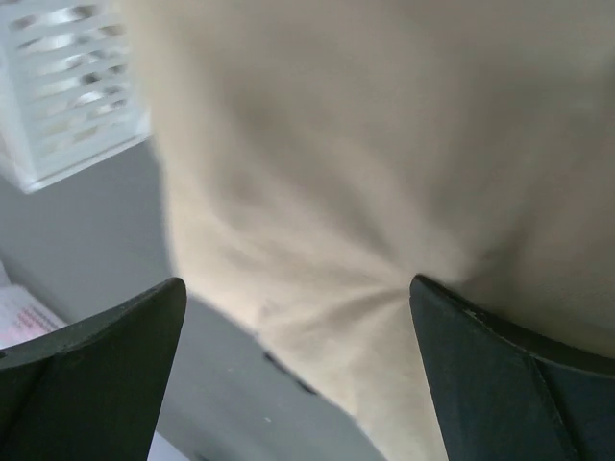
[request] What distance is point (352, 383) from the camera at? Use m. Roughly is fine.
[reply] roughly 0.19 metres
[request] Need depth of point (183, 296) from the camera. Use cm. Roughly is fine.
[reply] roughly 14 centimetres
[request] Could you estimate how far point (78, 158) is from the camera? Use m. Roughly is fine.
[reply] roughly 0.24 metres
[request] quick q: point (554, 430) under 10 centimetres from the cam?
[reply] yes
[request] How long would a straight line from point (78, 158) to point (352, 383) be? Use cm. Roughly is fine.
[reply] roughly 22 centimetres
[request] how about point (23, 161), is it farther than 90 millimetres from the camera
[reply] yes
